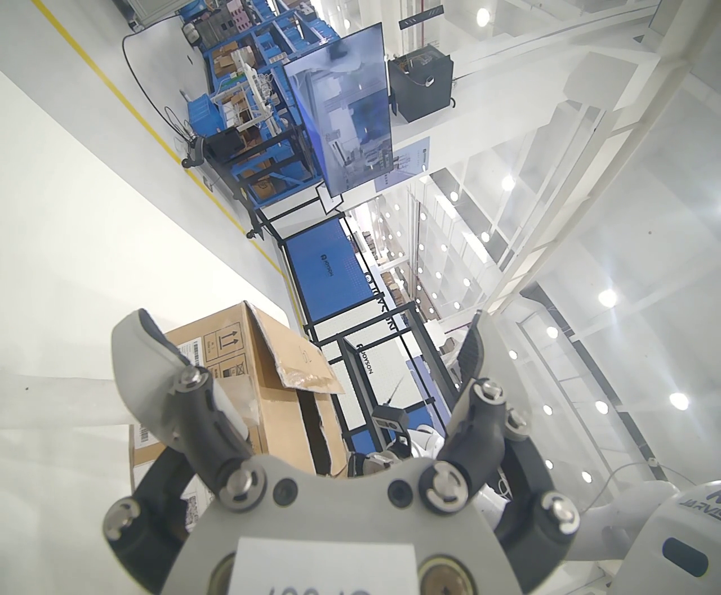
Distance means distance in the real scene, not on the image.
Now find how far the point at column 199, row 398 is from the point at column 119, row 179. Close to 20.6 inches.
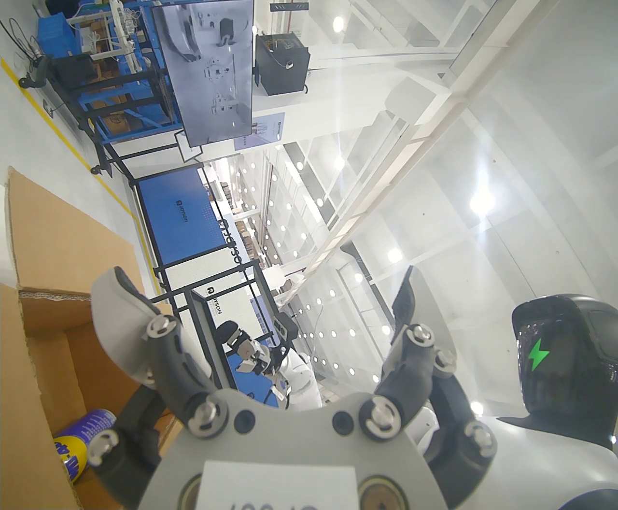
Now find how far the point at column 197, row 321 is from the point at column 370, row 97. Close to 173.5 inches.
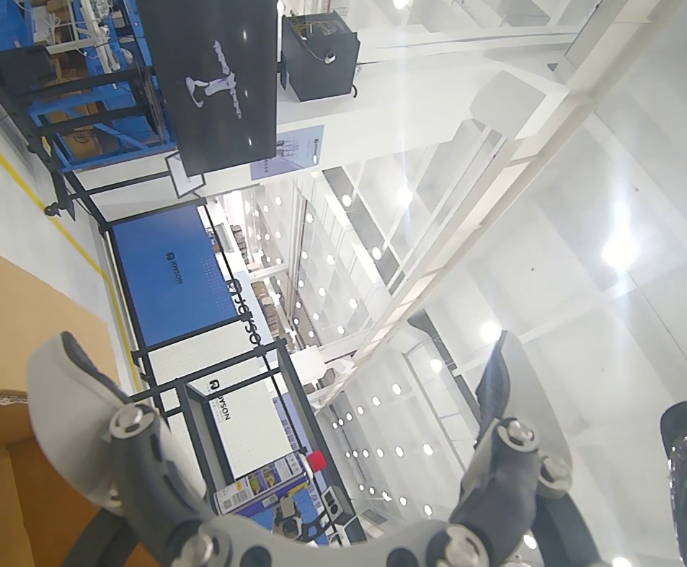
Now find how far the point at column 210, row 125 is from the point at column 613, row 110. Close to 180.7 inches.
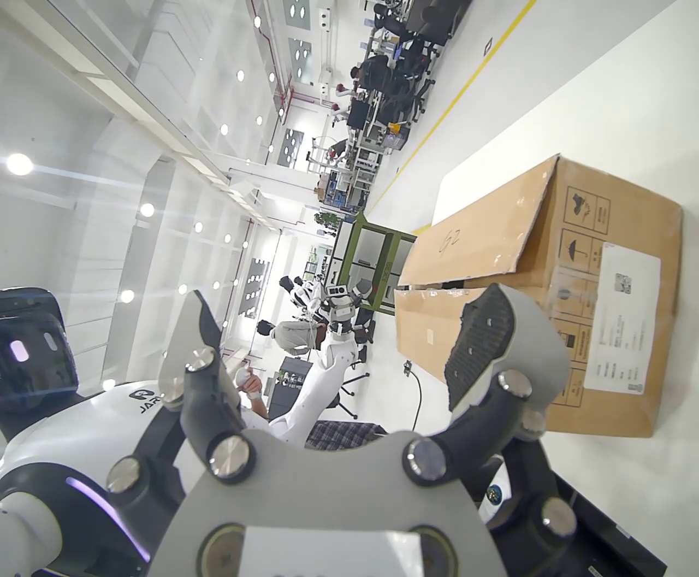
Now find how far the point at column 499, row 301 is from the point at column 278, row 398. Close to 175.8 inches.
